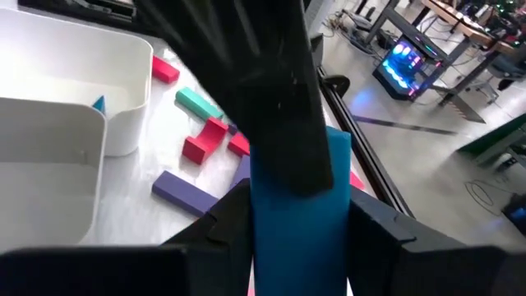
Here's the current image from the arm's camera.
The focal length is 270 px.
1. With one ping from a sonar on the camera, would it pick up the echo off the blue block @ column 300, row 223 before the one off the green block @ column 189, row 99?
Yes
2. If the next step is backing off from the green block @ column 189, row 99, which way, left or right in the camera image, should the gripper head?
Right
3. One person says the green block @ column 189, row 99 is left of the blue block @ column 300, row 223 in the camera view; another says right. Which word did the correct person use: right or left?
Left
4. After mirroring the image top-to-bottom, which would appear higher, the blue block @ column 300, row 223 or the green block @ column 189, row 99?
The blue block
